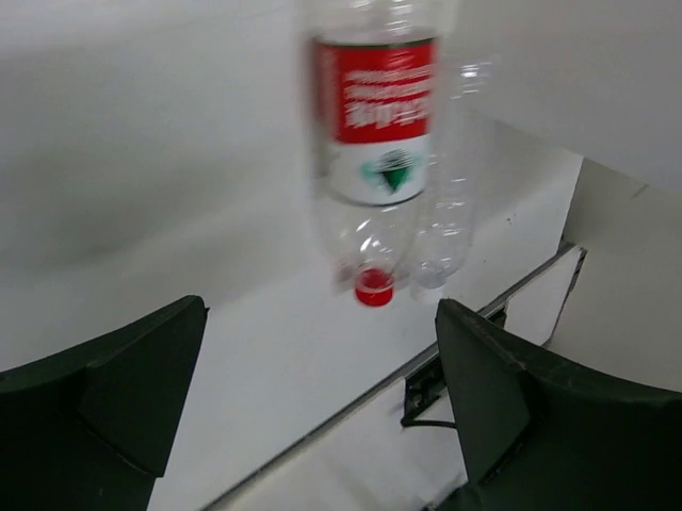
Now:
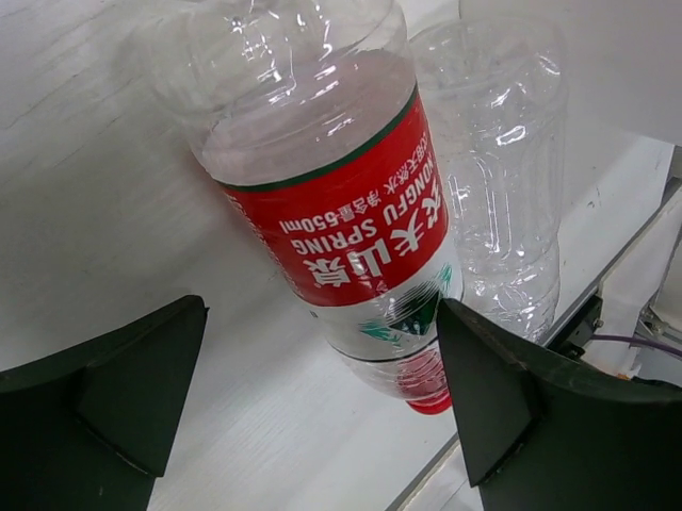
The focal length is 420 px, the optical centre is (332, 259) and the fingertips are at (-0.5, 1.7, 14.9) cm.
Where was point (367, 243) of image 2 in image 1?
[386, 102]
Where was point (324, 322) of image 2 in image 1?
[336, 161]
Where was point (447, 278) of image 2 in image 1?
[416, 163]
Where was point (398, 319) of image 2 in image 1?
[380, 169]
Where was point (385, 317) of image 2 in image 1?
[374, 163]
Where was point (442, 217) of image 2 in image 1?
[426, 122]
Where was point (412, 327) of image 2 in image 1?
[387, 181]
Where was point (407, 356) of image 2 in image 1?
[376, 205]
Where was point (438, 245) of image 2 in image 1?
[418, 135]
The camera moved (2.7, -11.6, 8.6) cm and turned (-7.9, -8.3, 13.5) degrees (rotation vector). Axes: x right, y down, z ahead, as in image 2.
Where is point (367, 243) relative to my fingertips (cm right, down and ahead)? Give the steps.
Same point in image 1: (386, 102)
Lens distortion: small
Without the rotation = (386, 102) rotated by (7.9, 8.3, -13.5) degrees = (405, 11)
Shift in y = 11 - 243 = -232 px
Pixels from centre = 11 - 259 = -248 px
Depth = (focal length * move down - pixels from centre * move ahead) / shift = (420 * (-11.6) - (-248) * 8.6) / (-232) = (-4872 - (-2132.8)) / (-232) = -2739.2 / (-232) = 11.8 cm
Right of the camera = (x - centre x) * depth / focal length = (367 - 332) * 11.8 / 420 = 1.0 cm
Down from the camera = (y - centre y) * depth / focal length = (243 - 259) * 11.8 / 420 = -0.4 cm
From the fingertips = (right, down, depth) - fingertips = (1.0, -0.4, 11.8) - (-0.5, 1.7, 14.9) = (1.5, -2.1, -3.1) cm
Is that point where the fingertips would close? no
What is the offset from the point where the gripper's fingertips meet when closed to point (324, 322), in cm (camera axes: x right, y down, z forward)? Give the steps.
Same point in image 1: (336, 161)
Lens distortion: small
Without the rotation = (336, 161) rotated by (7.9, 8.3, -13.5) degrees = (367, 91)
Shift in y = 91 - 322 = -231 px
Pixels from centre = 91 - 259 = -168 px
Depth = (focal length * move down - pixels from centre * move ahead) / shift = (420 * (-11.6) - (-168) * 8.6) / (-231) = (-4872 - (-1444.8)) / (-231) = -3427.2 / (-231) = 14.8 cm
Right of the camera = (x - centre x) * depth / focal length = (324 - 332) * 14.8 / 420 = -0.3 cm
Down from the camera = (y - centre y) * depth / focal length = (322 - 259) * 14.8 / 420 = 2.2 cm
From the fingertips = (right, down, depth) - fingertips = (-0.3, 2.2, 14.8) - (-0.5, 1.7, 14.9) = (0.2, 0.5, -0.1) cm
Is that point where the fingertips would close? yes
